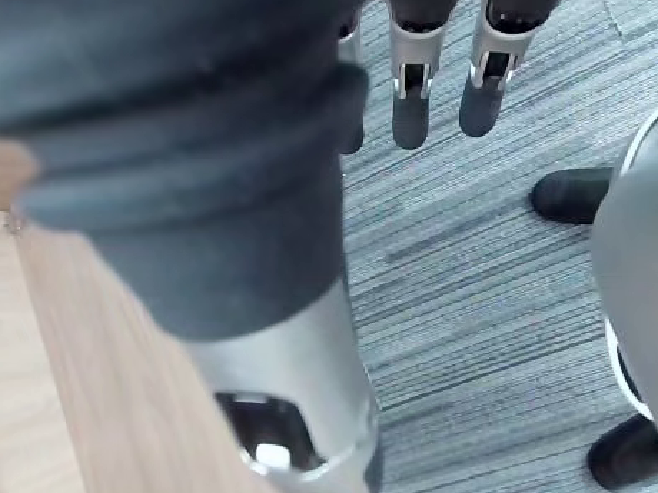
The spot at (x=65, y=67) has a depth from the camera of 0.045 metres.
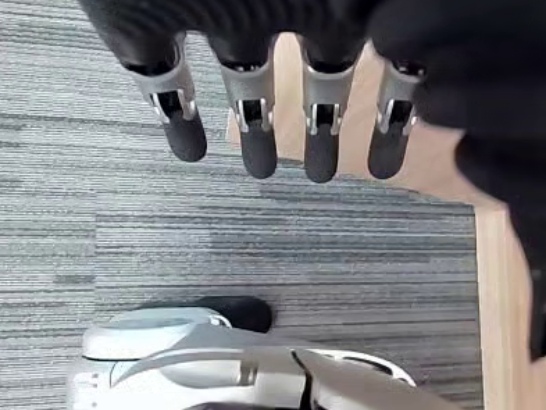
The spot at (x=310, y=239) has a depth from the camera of 0.648 metres.
